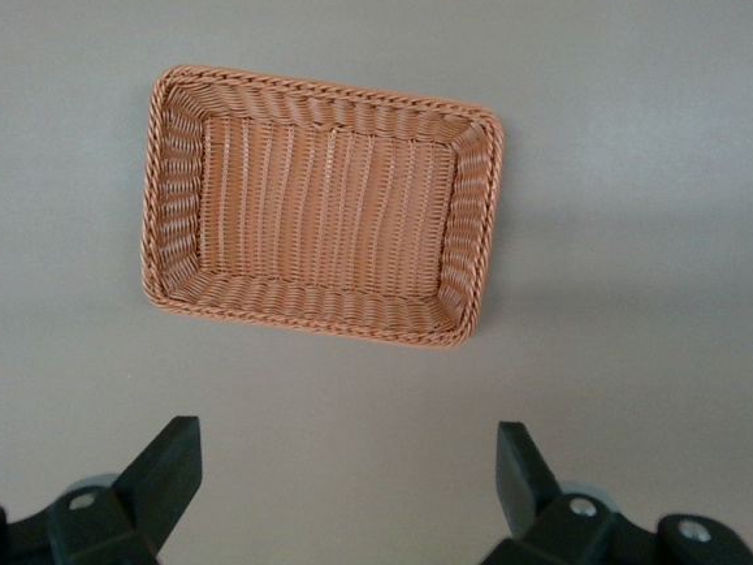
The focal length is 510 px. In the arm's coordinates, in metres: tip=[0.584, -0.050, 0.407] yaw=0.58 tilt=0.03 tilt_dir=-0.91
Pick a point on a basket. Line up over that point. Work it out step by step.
Basket: at (315, 206)
Where the gripper would land: (371, 272)
Offset right in the picture: about -0.060 m
Offset up in the picture: about 0.076 m
Picture right, in the arm's axes = (cos(yaw), sin(yaw)) = (cos(0.58), sin(0.58)) = (0.836, 0.548)
Picture up, in the arm's axes = (-sin(yaw), cos(yaw)) = (-0.548, 0.836)
Move = offset right * picture right + offset up * picture up = -0.060 * (0.836, 0.548) + 0.076 * (-0.548, 0.836) = (-0.092, 0.031) m
Target = tip + move = (0.584, -0.050) + (-0.092, 0.031) = (0.492, -0.019) m
Length of the move = sqrt((-0.092)^2 + 0.031^2) = 0.097 m
Lined up to begin with (within 0.02 m)? 0.097 >= 0.02, so no
